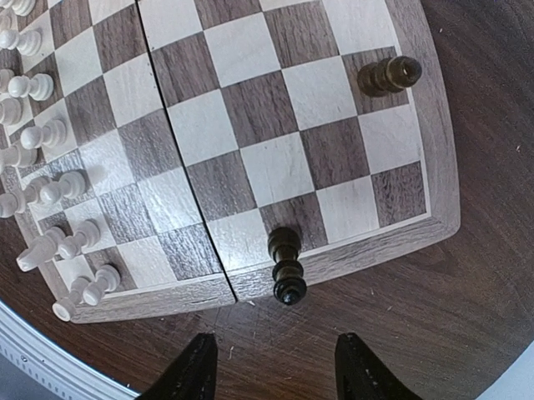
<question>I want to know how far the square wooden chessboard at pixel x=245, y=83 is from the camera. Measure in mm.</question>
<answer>Roughly 125 millimetres from the viewpoint.</answer>
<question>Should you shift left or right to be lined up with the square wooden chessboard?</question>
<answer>Left, that's it.</answer>
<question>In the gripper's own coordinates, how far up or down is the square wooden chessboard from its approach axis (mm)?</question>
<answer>Approximately 86 millimetres up.</answer>
